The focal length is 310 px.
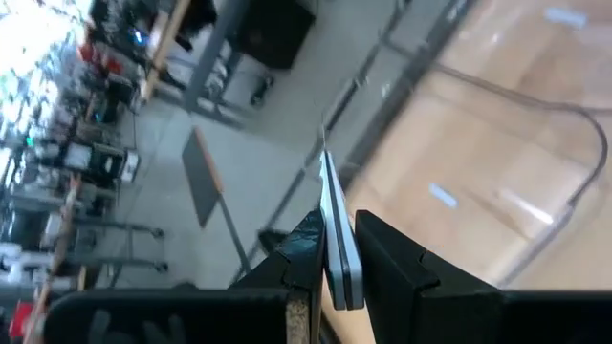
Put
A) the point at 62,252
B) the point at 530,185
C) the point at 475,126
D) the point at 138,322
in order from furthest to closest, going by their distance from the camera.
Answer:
the point at 62,252
the point at 475,126
the point at 530,185
the point at 138,322

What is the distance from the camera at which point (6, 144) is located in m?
3.429

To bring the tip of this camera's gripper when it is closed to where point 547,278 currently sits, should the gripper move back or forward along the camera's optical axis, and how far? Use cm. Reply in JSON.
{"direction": "forward", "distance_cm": 14.8}

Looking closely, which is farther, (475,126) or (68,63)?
(68,63)

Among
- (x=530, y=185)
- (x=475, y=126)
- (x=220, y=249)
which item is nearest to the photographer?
(x=530, y=185)

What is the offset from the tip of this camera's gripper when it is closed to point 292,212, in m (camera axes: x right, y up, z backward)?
(-0.114, -0.224, -1.879)

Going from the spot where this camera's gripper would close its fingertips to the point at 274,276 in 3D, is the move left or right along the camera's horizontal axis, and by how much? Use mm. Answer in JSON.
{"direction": "left", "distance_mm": 17}

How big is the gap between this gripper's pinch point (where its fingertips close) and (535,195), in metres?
0.259

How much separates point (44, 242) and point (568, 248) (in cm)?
392.6

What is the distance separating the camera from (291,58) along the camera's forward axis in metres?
2.370

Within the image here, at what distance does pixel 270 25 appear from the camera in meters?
2.163

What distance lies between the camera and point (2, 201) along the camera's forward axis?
10.567 ft

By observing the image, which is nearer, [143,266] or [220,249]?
[220,249]

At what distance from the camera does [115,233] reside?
369.0cm

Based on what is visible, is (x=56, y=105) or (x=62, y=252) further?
(x=56, y=105)

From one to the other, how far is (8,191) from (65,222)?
0.995 metres

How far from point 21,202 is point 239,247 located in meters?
2.762

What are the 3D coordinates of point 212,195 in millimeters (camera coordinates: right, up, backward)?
(-915, -199, -2965)

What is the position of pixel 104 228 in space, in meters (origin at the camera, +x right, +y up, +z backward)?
(-2.459, -0.655, -3.706)

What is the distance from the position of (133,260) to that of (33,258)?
0.766 meters

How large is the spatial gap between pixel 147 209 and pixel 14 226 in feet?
4.468

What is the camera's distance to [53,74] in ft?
11.505

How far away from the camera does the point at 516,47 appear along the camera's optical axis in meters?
0.324

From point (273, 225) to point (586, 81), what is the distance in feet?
6.347

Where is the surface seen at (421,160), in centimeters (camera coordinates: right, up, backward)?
(13.8, 1.8, -37.8)

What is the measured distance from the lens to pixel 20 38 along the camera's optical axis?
10.567 feet

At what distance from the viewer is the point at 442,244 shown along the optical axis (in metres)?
0.330
